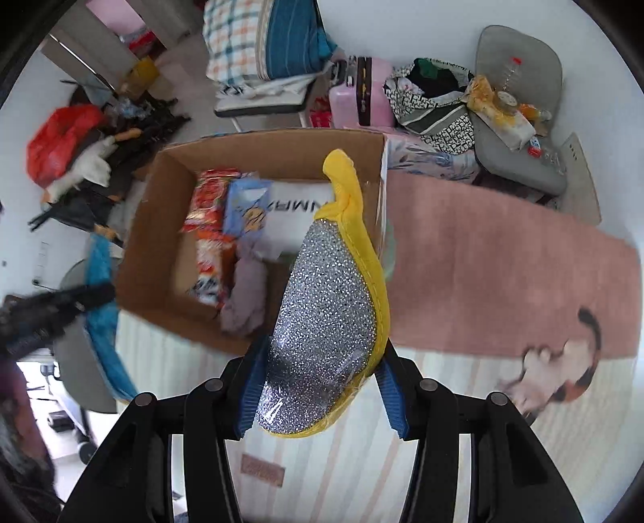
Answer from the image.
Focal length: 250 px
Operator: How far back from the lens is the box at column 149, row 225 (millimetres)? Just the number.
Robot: 314
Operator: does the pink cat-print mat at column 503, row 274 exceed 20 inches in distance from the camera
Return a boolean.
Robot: False
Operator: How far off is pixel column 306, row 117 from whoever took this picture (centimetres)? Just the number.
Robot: 91.0
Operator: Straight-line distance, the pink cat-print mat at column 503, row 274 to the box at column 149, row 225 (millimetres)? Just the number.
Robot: 528
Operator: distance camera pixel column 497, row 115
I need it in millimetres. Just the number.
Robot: 531
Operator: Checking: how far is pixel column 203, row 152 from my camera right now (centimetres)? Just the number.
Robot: 31.1
